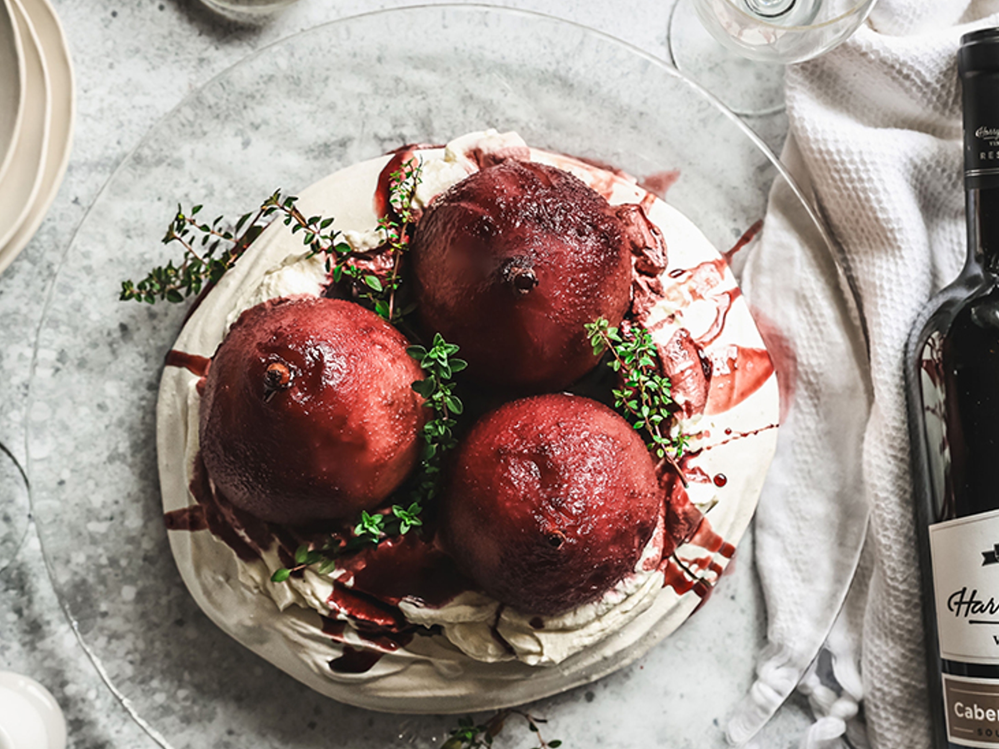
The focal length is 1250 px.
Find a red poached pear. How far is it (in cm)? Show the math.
Location: (521, 273)
Opposite edges: (506, 160), (538, 390)
Apparent size = sqrt((538 - 506)^2 + (390 - 160)^2) = 232 px
Physical size: about 7.2 cm
Distance = focal length * physical size / apparent size = 1250 * 7.2 / 232 = 38.8 cm
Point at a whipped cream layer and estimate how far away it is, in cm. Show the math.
Location: (473, 619)
Opposite edges: (182, 575), (773, 374)
Apparent size = sqrt((773 - 182)^2 + (575 - 374)^2) = 624 px
Physical size: about 22.9 cm
Distance = focal length * physical size / apparent size = 1250 * 22.9 / 624 = 45.9 cm
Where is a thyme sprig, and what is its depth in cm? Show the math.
Location: (317, 239)
Opposite edges: (124, 281), (409, 236)
Apparent size = sqrt((409 - 124)^2 + (281 - 236)^2) = 289 px
Physical size: about 10.3 cm
Distance = focal length * physical size / apparent size = 1250 * 10.3 / 289 = 44.6 cm
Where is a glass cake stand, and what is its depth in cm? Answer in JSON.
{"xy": [121, 386], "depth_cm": 47.6}
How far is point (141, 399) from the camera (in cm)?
47.8
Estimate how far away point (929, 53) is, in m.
0.485
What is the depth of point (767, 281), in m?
0.487
